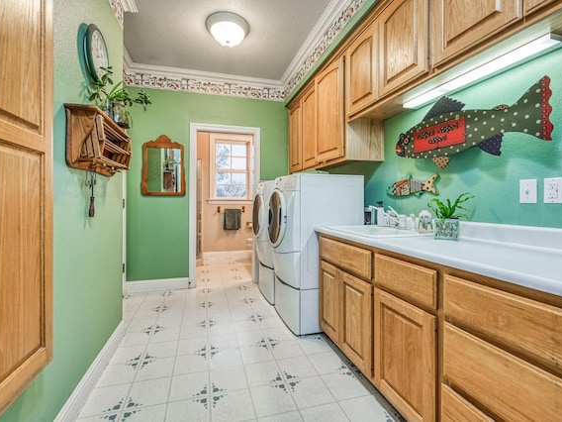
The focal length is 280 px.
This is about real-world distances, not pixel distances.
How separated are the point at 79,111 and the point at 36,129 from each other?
1.84 ft

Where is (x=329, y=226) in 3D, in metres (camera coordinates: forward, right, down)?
(2.29, 0.39, 0.12)

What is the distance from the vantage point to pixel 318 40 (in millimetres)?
2669

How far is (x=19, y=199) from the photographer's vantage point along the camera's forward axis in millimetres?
792

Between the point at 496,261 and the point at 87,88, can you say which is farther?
the point at 87,88

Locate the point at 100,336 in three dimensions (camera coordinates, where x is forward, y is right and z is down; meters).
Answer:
(1.73, -1.13, 0.78)

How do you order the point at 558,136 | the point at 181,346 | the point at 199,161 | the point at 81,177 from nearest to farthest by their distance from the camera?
the point at 558,136
the point at 81,177
the point at 181,346
the point at 199,161

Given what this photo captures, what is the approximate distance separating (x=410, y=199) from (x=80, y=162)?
2.08 metres

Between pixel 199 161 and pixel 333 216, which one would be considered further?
pixel 199 161

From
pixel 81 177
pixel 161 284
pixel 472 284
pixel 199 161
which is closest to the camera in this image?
pixel 472 284

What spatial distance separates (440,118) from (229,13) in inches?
73.7

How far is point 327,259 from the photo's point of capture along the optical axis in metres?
2.07

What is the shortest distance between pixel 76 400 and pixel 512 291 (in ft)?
6.19

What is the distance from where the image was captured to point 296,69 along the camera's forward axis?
3239mm

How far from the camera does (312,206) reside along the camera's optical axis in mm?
2252

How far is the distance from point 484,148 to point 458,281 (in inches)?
35.7

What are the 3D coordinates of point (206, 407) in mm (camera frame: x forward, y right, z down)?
(1423, -381, 996)

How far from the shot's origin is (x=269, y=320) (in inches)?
98.1

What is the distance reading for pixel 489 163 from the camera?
151 centimetres

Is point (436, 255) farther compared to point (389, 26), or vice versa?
point (389, 26)

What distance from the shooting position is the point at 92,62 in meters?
1.53

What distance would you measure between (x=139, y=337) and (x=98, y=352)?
1.54 feet

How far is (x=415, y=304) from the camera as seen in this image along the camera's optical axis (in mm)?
1212
